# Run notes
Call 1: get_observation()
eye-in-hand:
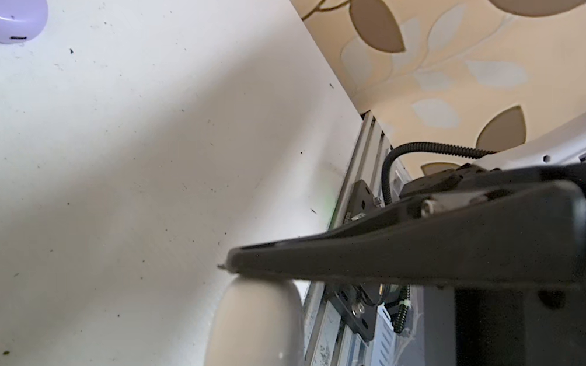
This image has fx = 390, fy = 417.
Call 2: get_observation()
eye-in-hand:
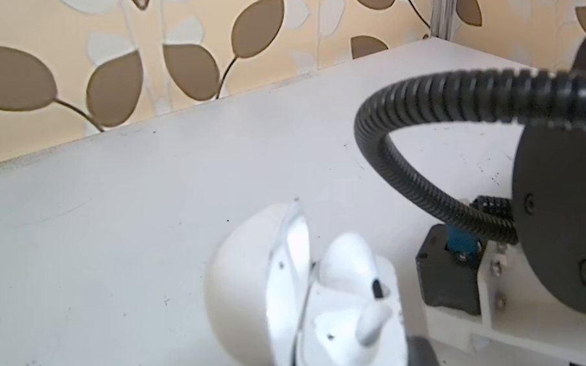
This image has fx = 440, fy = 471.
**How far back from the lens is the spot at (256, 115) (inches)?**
approximately 24.0in

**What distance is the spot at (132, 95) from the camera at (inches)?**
approximately 24.8in

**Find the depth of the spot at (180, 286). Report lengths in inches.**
approximately 14.8in

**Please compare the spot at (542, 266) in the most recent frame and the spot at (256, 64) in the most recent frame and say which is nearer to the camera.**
the spot at (542, 266) in the most recent frame

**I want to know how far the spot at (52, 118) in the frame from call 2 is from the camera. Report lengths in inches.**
approximately 23.3in

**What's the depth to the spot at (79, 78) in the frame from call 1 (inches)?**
approximately 9.3in

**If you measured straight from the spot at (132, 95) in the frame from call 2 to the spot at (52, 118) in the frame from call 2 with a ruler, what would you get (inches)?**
approximately 3.8in

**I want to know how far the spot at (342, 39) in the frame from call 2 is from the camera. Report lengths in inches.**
approximately 30.7in

